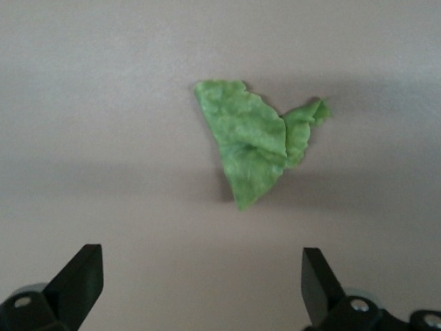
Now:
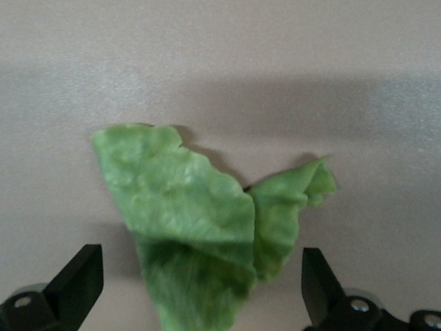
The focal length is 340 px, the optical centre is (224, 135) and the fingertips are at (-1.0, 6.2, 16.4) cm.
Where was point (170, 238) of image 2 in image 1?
[240, 140]
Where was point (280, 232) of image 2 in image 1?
[299, 136]
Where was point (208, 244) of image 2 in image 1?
[261, 142]
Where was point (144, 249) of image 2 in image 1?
[224, 148]
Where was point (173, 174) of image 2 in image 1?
[241, 105]
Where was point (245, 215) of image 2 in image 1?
[280, 128]
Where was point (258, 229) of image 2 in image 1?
[287, 135]
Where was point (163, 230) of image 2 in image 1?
[236, 136]
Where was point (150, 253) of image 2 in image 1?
[228, 150]
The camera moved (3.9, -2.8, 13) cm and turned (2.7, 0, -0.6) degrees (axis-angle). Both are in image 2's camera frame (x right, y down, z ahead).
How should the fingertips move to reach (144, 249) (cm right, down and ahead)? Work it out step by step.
Same point in image 1: (224, 148)
Lens distortion: small
Without the rotation = (224, 148) rotated by (-2.7, 0, 0.6) degrees = (224, 164)
Shift in y = 164 - 249 = -85 px
Pixels from centre = 164 - 135 = 29 px
Depth = (focal length × move down - pixels from centre × move ahead) / shift = (340 × (-2.8) - 29 × 13) / (-85) = (-952 - 377) / (-85) = -1329 / (-85) = 15.6 cm
Right of the camera = (x - centre x) × depth / focal length = (144 - 224) × 15.6 / 340 = -3.7 cm
Down from the camera = (y - centre y) × depth / focal length = (249 - 135) × 15.6 / 340 = 5.2 cm
From the fingertips = (right, down, depth) - fingertips = (-3.7, 5.2, 15.6) - (-1.0, 6.2, 16.4) = (-2.7, -1.0, -0.8) cm
Between the fingers? maybe
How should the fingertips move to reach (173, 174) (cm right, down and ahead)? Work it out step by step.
Same point in image 1: (241, 105)
Lens distortion: small
Without the rotation = (241, 105) rotated by (-2.7, 0, 0.6) degrees = (241, 121)
Shift in x = 241 - 173 = 68 px
Pixels from centre = 241 - 224 = 17 px
Depth = (focal length × move right - pixels from centre × move ahead) / shift = (340 × 3.9 - 17 × 13) / 68 = (1326 - 221) / 68 = 1105 / 68 = 16.2 cm
Right of the camera = (x - centre x) × depth / focal length = (173 - 224) × 16.2 / 340 = -2.4 cm
Down from the camera = (y - centre y) × depth / focal length = (174 - 135) × 16.2 / 340 = 1.9 cm
From the fingertips = (right, down, depth) - fingertips = (-2.4, 1.9, 16.2) - (-1.0, 6.2, 16.4) = (-1.4, -4.3, -0.2) cm
Between the fingers? no
